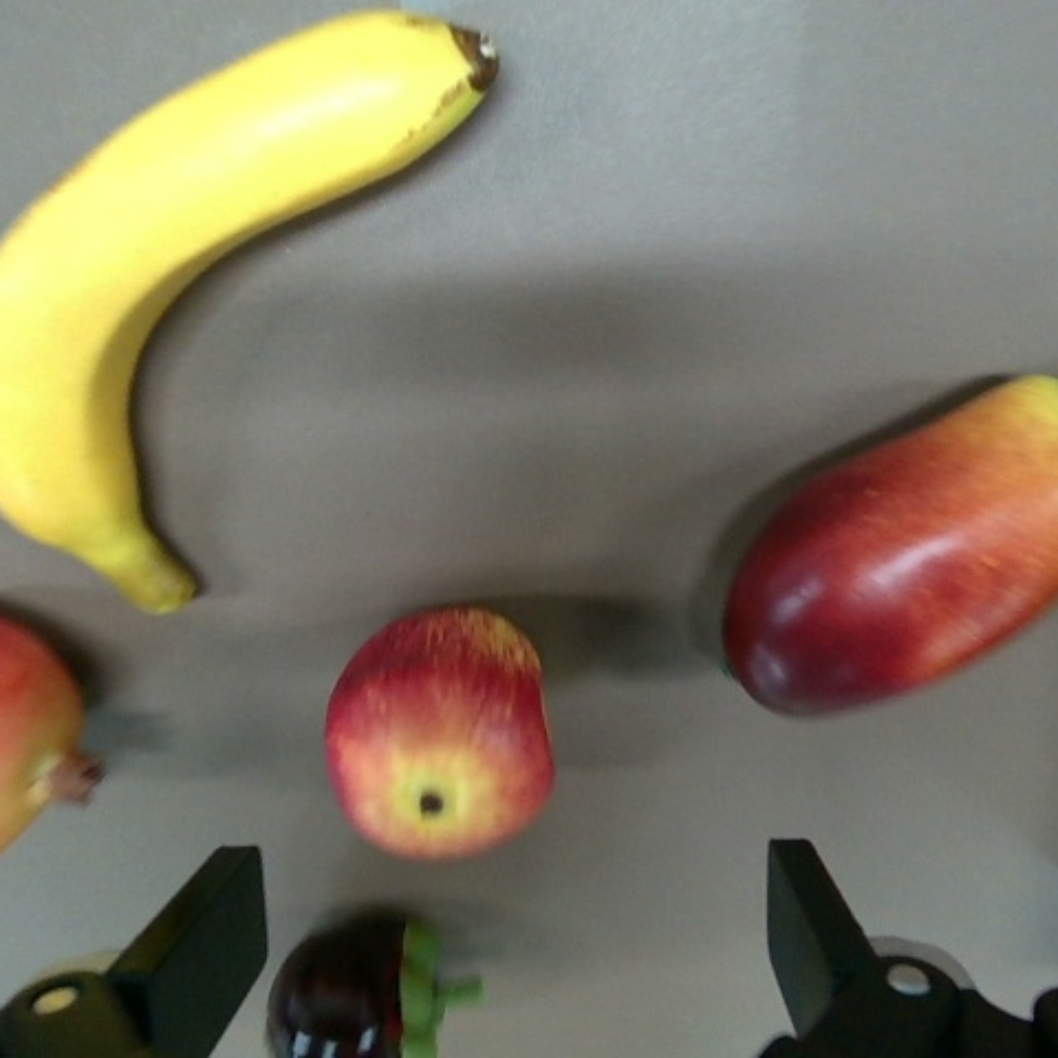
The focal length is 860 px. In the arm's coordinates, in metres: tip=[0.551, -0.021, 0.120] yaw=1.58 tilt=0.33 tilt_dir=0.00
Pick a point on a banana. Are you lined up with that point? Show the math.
Banana: at (344, 100)
Spot straight below the gripper: (542, 579)
Error right in the image ~ -0.040 m
Error up in the image ~ 0.137 m
Image right, in the arm's axes = (cos(yaw), sin(yaw)) = (cos(1.58), sin(1.58)) = (-0.009, 1.000)
Image up, in the arm's axes = (-sin(yaw), cos(yaw)) = (-1.000, -0.009)
Move = error right * image right + error up * image up = -0.040 * (-0.009, 1.000) + 0.137 * (-1.000, -0.009) = (-0.137, -0.041) m
Goal = tip + move = (0.551, -0.021) + (-0.137, -0.041) = (0.414, -0.062) m
Distance to move = sqrt((-0.137)**2 + (-0.041)**2) = 0.143 m
Lined up (within 0.02 m)? 0.143 >= 0.02, so no
